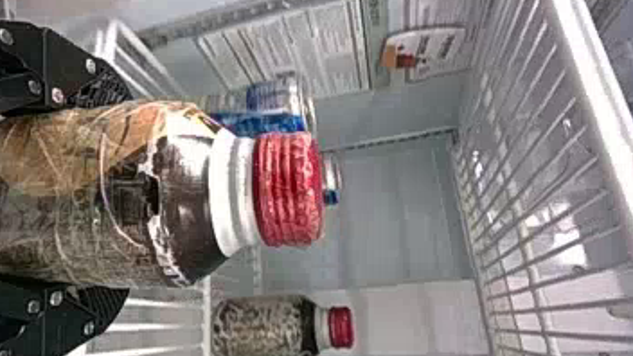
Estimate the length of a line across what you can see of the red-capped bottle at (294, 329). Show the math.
Actual size ≈ 12.9 cm
Edges: (213, 333), (354, 327)
Size in the image = √((354 − 213)² + (333 − 327)²) = 141 px
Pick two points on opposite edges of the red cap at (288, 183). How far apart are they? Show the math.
Actual size ≈ 3.5 cm
Edges: (288, 133), (288, 243)
Size in the image = 243 − 133 = 110 px
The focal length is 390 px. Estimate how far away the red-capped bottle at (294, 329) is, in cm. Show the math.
Depth = focal length × actual size / size in the image = 390 × 12.9 / 141 = 35.7 cm
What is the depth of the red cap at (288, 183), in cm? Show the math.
Depth = focal length × actual size / size in the image = 390 × 3.5 / 110 = 12.4 cm
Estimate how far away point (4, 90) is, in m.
0.114
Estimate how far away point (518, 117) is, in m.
0.286
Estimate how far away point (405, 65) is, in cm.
37.1
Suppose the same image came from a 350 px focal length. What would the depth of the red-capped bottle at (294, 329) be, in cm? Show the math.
Depth = focal length × actual size / size in the image = 350 × 12.9 / 141 = 32.0 cm
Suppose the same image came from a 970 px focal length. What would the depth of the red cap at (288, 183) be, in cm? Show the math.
Depth = focal length × actual size / size in the image = 970 × 3.5 / 110 = 30.9 cm
